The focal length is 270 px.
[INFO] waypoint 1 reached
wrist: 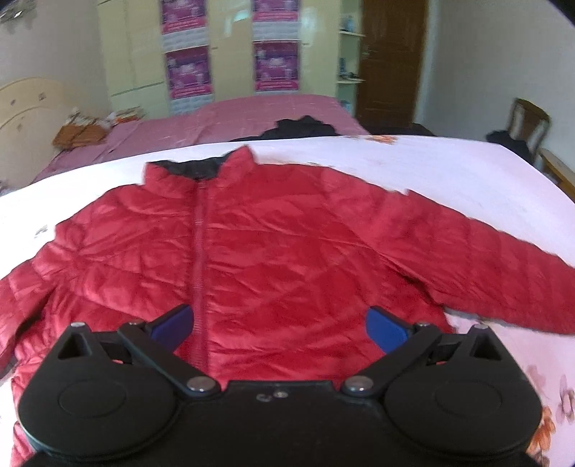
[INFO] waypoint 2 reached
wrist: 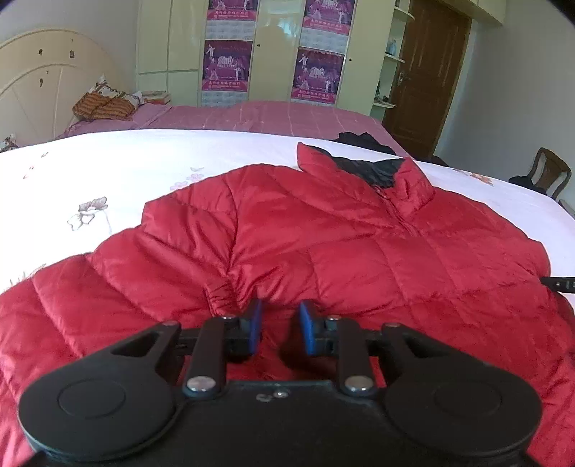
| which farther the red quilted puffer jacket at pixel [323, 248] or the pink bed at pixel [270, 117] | the pink bed |
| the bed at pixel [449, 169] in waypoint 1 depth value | 0.429 metres |
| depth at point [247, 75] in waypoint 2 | 1.737 metres |
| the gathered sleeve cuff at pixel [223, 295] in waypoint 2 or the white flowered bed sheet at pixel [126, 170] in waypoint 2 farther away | the white flowered bed sheet |
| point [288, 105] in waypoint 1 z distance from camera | 1.423 metres |
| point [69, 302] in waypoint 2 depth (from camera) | 0.120 metres |
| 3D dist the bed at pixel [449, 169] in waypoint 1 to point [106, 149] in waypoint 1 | 1.568 metres |
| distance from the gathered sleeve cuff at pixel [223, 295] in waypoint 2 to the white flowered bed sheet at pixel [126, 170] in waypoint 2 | 0.226 metres |
